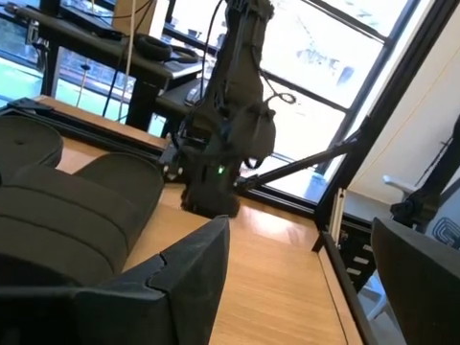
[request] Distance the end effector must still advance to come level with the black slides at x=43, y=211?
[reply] 0.079 m
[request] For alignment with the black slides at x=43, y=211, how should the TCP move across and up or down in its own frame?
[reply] 0.152 m left, 0.033 m down
